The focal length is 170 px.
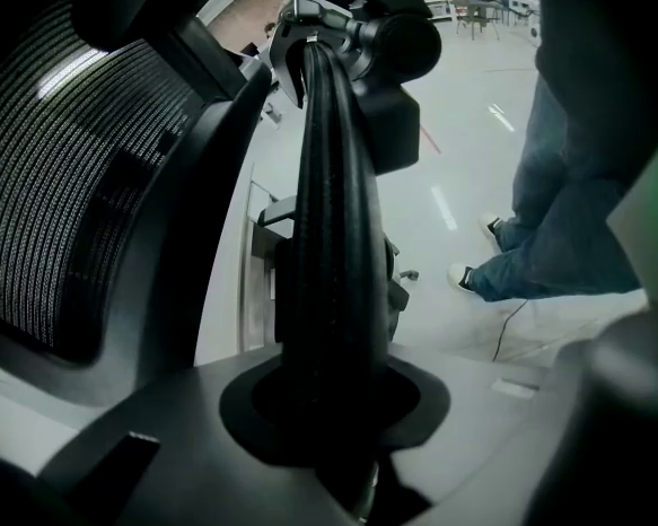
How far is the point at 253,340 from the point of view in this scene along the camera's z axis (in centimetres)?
91.4

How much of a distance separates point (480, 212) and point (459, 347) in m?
0.800

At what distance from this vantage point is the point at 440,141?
101.9cm

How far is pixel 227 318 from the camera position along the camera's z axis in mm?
565

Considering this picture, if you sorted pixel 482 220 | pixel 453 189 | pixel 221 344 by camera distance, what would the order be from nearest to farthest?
1. pixel 221 344
2. pixel 482 220
3. pixel 453 189

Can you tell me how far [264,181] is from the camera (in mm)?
1942

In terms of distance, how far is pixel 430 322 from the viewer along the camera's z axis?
2.830 ft

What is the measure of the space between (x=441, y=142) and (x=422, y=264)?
99.6 centimetres

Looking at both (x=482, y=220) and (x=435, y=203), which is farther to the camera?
(x=435, y=203)

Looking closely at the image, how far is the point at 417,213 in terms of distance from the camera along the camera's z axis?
1026mm

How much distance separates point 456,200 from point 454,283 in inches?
21.18

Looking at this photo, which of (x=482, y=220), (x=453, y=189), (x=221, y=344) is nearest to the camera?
(x=221, y=344)

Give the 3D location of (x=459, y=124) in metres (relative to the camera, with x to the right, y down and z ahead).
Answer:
(1.093, -1.124, 0.955)

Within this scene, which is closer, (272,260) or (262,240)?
(262,240)

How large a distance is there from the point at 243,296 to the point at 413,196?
3.832 feet

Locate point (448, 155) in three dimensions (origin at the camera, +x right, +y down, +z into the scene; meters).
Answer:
(0.889, -0.784, 0.976)

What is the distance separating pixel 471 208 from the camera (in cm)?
86.3

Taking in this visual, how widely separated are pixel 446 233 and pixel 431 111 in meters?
1.235

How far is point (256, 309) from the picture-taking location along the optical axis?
3.244 ft

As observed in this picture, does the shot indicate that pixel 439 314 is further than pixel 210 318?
Yes

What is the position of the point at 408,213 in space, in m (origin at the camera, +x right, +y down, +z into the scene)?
(0.527, -0.323, 1.053)

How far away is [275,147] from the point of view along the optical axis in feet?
6.758

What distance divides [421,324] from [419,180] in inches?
37.79
